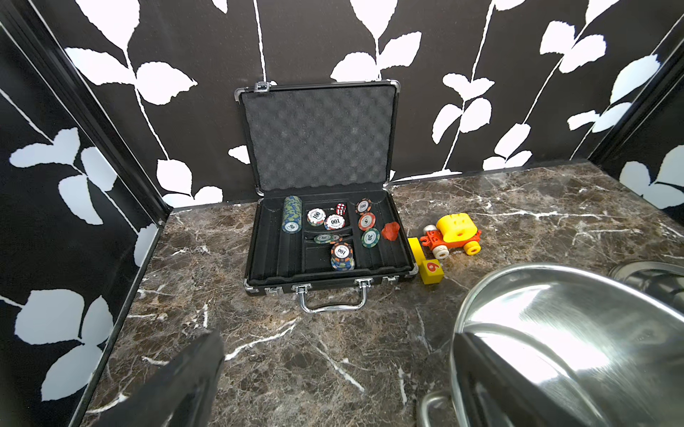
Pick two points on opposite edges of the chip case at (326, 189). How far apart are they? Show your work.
Real size ≈ 37.2 cm
Edges: (321, 84), (332, 311)
Size in pixels = √((332 - 321)² + (311 - 84)²) = 227 px
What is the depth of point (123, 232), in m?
0.477
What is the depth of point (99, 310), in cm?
40.7
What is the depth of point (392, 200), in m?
0.522
